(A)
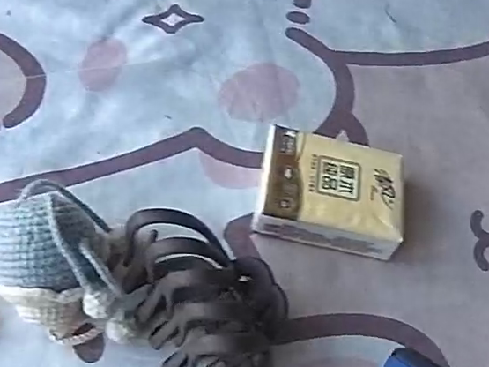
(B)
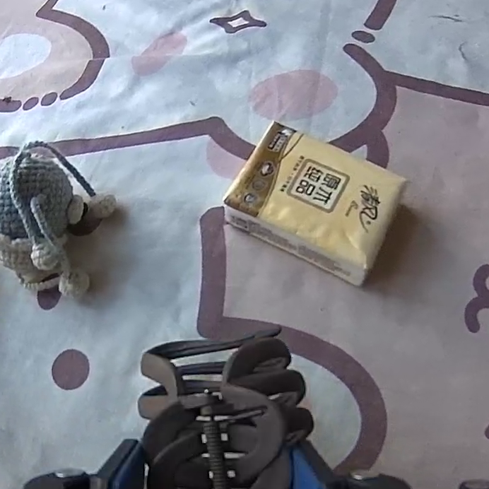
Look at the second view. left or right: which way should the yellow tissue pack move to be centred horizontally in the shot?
left
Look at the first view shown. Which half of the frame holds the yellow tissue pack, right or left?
right
